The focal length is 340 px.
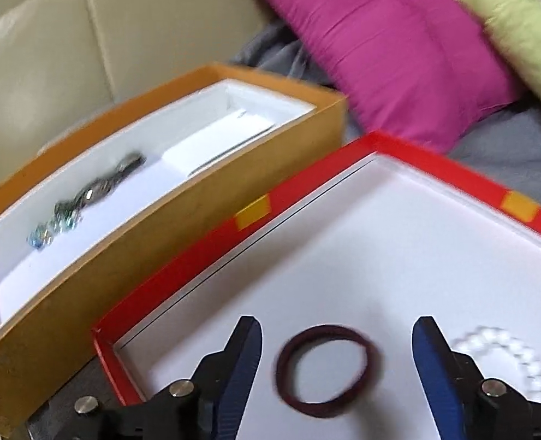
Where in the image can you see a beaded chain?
(84,201)

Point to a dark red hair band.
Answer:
(330, 371)

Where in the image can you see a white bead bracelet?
(515, 361)

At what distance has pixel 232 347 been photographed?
97 mm

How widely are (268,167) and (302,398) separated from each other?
146 mm

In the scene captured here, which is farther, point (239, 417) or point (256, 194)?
point (256, 194)

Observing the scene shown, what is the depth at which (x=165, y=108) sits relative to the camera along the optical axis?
0.324 meters

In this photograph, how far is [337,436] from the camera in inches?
5.16

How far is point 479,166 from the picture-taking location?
26.4cm

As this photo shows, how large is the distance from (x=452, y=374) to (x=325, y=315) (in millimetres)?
110

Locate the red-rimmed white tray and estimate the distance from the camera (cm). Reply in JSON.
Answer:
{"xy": [515, 206], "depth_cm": 19.7}

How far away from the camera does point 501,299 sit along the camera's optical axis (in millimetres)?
166

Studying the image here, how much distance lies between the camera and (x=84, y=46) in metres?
0.315

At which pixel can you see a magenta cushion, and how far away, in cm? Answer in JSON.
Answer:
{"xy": [390, 31], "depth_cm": 29.0}

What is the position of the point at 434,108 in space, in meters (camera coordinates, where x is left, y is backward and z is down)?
(-0.158, -0.290, -0.113)

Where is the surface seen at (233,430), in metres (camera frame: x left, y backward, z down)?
(0.012, -0.077, 0.055)

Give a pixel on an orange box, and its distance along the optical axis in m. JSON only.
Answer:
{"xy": [128, 257], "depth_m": 0.177}

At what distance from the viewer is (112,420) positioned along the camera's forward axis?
7.1cm

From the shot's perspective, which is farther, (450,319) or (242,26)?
(242,26)

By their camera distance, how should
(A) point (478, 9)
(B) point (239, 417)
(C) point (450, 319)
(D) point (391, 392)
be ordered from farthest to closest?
1. (A) point (478, 9)
2. (C) point (450, 319)
3. (D) point (391, 392)
4. (B) point (239, 417)

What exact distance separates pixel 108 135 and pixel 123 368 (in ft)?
0.767

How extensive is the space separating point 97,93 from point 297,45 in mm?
262

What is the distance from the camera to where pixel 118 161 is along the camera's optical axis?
30.9 centimetres
